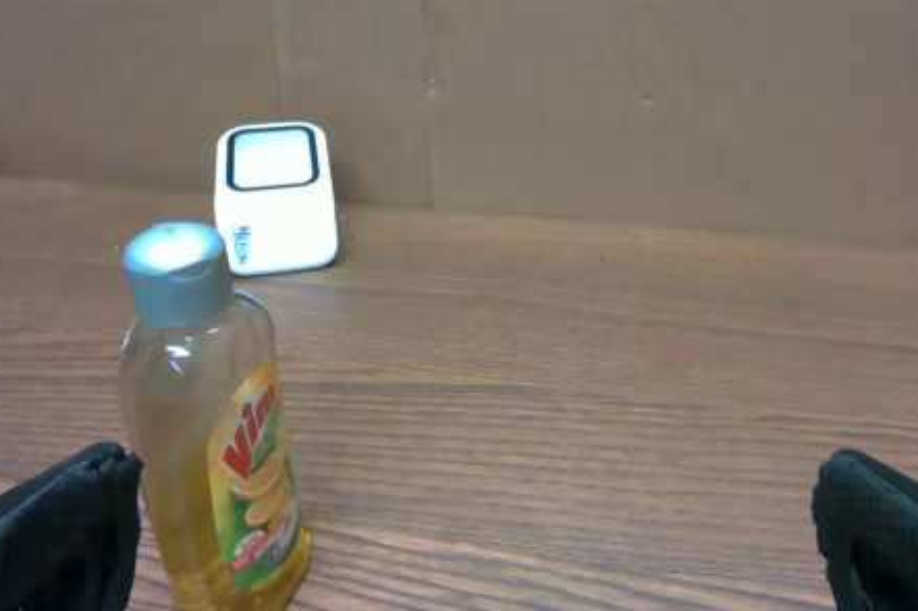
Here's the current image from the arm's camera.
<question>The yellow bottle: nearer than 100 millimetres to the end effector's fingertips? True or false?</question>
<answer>False</answer>
